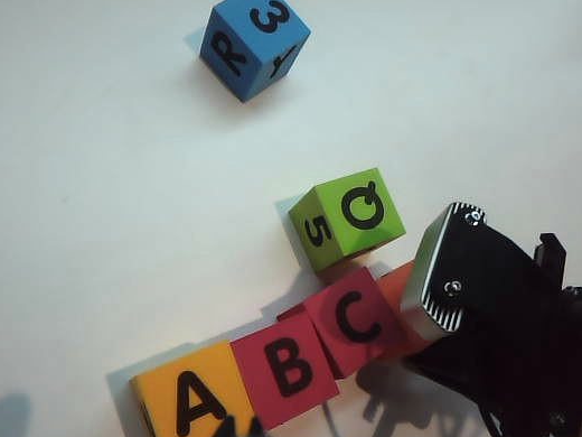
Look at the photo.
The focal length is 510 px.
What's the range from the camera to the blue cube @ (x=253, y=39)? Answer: about 0.345 m
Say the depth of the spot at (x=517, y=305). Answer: about 0.258 m
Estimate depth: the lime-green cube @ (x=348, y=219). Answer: about 0.327 m
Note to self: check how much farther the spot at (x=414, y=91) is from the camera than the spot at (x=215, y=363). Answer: about 0.183 m
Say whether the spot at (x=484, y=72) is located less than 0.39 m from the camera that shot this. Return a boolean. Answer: false
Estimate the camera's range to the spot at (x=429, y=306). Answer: about 0.234 m
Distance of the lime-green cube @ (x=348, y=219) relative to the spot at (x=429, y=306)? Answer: about 0.105 m
